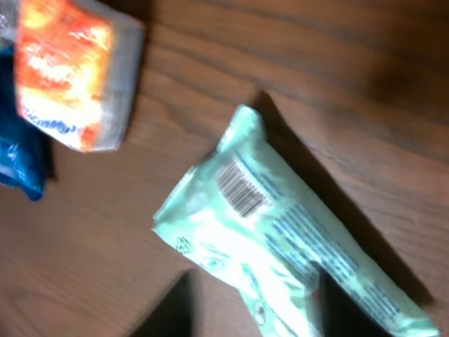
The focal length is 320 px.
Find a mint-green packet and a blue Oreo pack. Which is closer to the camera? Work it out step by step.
Mint-green packet: pixel (244, 219), depth ≈ 13.8 cm
Blue Oreo pack: pixel (7, 141), depth ≈ 18.9 cm
Comparison: 13.8 < 18.9
Closer: mint-green packet
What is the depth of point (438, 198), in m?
0.130
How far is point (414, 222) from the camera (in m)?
0.137
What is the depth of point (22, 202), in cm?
25.0
